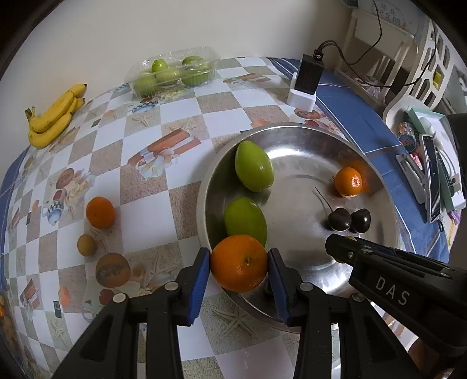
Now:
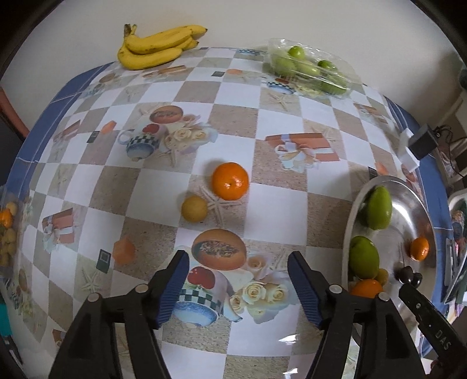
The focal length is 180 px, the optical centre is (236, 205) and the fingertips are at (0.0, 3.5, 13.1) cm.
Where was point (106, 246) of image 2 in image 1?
[55, 297]
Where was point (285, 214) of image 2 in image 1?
[151, 219]
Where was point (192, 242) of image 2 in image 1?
[95, 272]
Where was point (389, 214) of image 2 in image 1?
[266, 166]
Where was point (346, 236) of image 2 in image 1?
[198, 214]
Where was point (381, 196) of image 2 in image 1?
[243, 153]
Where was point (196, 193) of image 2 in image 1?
[87, 232]
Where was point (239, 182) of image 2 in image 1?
[101, 210]
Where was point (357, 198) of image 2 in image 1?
[210, 170]
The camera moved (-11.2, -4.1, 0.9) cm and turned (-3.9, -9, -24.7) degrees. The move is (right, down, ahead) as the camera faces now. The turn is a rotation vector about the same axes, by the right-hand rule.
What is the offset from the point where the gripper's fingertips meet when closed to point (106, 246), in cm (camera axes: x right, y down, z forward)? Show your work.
Same point in image 1: (55, 297)
Lens distortion: too large to triangulate
Depth by eye ≈ 16.1 cm
Right of the camera ≈ -14.9 cm
Down from the camera ≈ 4.7 cm
Offset = (right, down, depth) - fingertips = (-14.9, 4.7, 16.1) - (0.0, 3.5, 13.1) = (-14.9, 1.2, 3.0) cm
Would the fingertips close on that exact spot? no
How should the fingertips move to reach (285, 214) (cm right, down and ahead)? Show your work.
Same point in image 1: (151, 219)
Lens distortion: too large to triangulate
Depth by eye ≈ 18.5 cm
Right of the camera = (x - centre x) · depth / focal length = (285 - 236) · 18.5 / 180 = 5.0 cm
Down from the camera = (y - centre y) · depth / focal length = (214 - 205) · 18.5 / 180 = 0.9 cm
Offset = (right, down, depth) - fingertips = (5.0, 0.9, 18.5) - (0.0, 3.5, 13.1) = (5.0, -2.6, 5.4) cm
Would the fingertips close on that exact spot? no
